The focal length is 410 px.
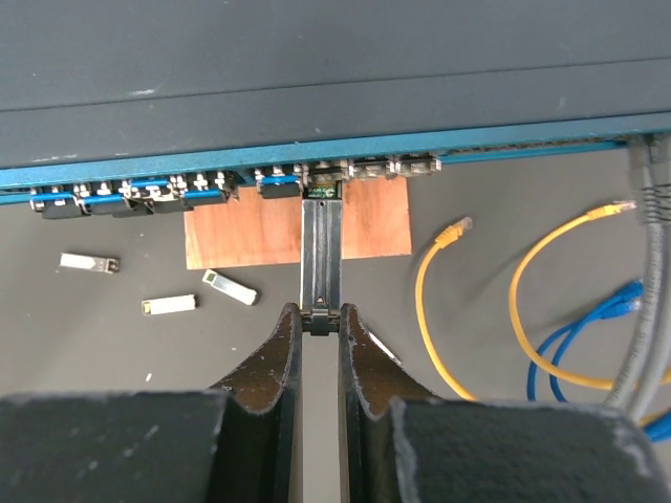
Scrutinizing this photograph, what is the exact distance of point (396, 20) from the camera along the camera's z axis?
11.8cm

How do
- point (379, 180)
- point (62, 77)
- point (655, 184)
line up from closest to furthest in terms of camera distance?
1. point (62, 77)
2. point (655, 184)
3. point (379, 180)

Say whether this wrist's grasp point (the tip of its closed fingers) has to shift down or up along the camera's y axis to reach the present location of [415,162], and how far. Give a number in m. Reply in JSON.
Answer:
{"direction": "up", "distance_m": 0.049}

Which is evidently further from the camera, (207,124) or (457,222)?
(457,222)

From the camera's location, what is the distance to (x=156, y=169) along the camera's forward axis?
0.12m

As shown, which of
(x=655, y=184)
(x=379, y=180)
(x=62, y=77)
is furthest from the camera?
(x=379, y=180)

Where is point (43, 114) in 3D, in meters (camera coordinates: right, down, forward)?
(-0.081, -0.039, 0.112)

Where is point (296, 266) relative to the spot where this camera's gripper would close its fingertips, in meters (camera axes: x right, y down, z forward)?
(-0.035, -0.008, 0.263)

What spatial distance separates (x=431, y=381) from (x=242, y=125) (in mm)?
359

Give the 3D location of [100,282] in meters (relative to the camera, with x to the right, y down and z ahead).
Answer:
(-0.238, 0.028, 0.412)

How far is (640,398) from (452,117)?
0.479ft

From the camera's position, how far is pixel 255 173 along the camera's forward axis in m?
0.13

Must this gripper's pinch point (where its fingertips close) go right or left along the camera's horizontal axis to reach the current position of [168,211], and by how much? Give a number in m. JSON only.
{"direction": "left", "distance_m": 0.053}

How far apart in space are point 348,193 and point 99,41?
305 millimetres

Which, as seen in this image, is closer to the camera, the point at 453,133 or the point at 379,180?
the point at 453,133

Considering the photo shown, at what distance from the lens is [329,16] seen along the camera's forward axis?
116 millimetres

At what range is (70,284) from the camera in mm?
412

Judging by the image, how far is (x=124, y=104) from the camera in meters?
0.11

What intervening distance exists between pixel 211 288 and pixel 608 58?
369 millimetres

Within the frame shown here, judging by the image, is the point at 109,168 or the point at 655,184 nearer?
the point at 109,168

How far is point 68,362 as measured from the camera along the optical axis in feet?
1.34

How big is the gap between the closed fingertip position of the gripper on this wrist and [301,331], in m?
0.04

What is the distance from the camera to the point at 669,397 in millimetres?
415

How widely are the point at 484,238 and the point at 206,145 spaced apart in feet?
1.16

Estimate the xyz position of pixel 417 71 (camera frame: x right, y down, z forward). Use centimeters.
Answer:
(2.4, -5.3, 11.9)

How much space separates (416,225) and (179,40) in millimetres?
327

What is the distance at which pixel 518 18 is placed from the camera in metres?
0.12
